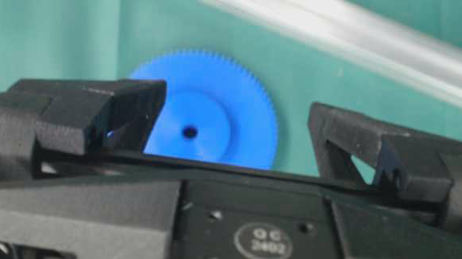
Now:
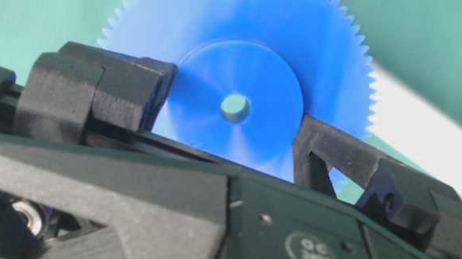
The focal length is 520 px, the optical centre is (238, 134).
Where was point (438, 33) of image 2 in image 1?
[342, 1]
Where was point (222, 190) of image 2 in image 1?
moved
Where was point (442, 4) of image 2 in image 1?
out of view
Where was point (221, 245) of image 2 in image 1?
on the gripper
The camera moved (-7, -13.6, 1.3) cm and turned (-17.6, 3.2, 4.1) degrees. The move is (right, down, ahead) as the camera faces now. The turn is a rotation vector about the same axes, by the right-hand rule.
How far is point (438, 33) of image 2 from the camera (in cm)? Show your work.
Same point in image 1: (342, 1)
Lens distortion: small
Corrected for the turn = (342, 1) rotated by (17.6, -3.2, -4.1) degrees = (307, -195)
Disparity in y = -195 - 33 = -228 px
Pixels from centre = -195 - 134 = -329 px
Depth = (focal length * move down - pixels from centre * move ahead) / disparity = (520 * (-13.6) - (-329) * 1.3) / (-228) = (-7072 - (-427.7)) / (-228) = -6644.3 / (-228) = 29.1 cm
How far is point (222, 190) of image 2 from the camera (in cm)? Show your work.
Same point in image 1: it moved, so can't triangulate
Depth ≈ 10.1 cm
